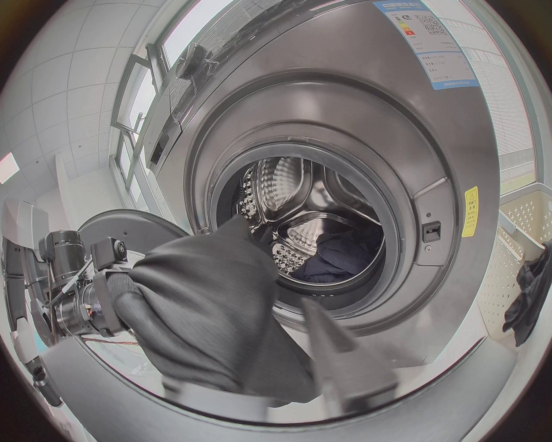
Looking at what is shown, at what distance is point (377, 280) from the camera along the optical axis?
191mm

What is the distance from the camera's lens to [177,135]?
0.686ft

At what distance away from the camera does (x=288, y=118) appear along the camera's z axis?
14.0 cm

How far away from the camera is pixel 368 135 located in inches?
4.44

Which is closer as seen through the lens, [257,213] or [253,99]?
[253,99]

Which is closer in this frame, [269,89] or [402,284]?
[269,89]

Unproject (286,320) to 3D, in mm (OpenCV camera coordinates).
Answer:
(26, 247, 327)

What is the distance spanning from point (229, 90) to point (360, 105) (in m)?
0.15

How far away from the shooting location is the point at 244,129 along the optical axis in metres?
0.17

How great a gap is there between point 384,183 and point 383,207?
0.02m

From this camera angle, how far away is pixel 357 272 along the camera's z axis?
1.025ft

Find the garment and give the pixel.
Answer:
(201, 312)

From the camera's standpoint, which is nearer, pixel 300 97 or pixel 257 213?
pixel 300 97

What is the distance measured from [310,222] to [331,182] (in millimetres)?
161

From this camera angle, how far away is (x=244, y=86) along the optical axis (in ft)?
0.43

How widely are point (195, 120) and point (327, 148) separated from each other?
7.63 inches

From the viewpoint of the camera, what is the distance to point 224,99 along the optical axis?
14.8 cm

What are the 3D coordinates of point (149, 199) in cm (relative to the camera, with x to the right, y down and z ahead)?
(-207.7, -35.5, 199.3)
